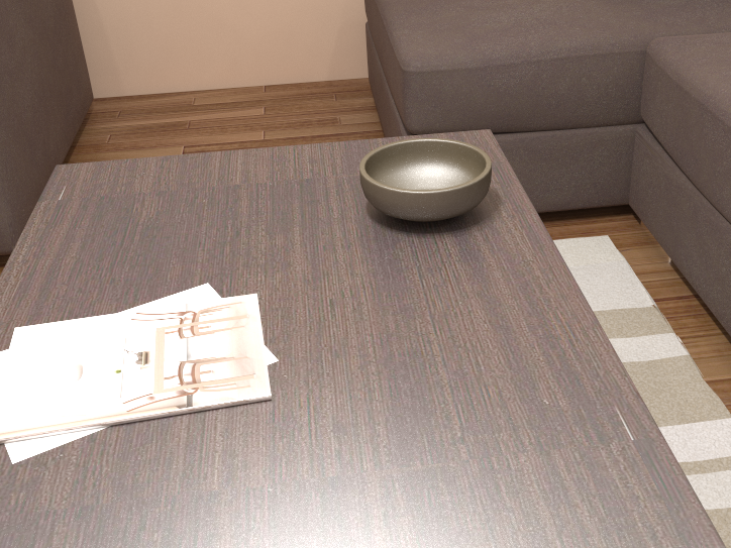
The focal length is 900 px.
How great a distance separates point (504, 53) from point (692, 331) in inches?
33.7

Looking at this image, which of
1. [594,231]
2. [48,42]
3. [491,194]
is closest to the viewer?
[491,194]

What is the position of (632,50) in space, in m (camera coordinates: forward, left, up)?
(2.34, -0.71, 0.59)

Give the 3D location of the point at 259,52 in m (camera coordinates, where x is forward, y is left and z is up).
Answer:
(3.75, 0.44, 0.92)

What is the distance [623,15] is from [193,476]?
1.94m

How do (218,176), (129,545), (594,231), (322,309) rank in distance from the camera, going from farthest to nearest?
(594,231) > (218,176) > (322,309) > (129,545)

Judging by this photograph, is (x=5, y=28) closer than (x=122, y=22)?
Yes

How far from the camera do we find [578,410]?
105 centimetres

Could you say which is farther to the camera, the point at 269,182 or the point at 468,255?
the point at 269,182

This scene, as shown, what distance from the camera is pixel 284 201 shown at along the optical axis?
157 centimetres

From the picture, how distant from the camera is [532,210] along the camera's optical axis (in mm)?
1491

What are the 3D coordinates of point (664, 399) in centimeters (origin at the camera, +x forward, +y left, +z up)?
(190, -65, -27)

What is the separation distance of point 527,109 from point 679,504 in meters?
1.63

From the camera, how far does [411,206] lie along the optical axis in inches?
55.2

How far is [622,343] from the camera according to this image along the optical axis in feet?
6.84

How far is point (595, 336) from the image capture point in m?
1.17

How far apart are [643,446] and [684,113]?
1.33 meters

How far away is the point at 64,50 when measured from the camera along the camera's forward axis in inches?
125

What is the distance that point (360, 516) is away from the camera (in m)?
0.93

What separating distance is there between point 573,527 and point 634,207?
178 cm

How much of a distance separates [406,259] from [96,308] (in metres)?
0.46

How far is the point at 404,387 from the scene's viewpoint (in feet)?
3.63

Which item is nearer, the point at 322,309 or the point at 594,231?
the point at 322,309
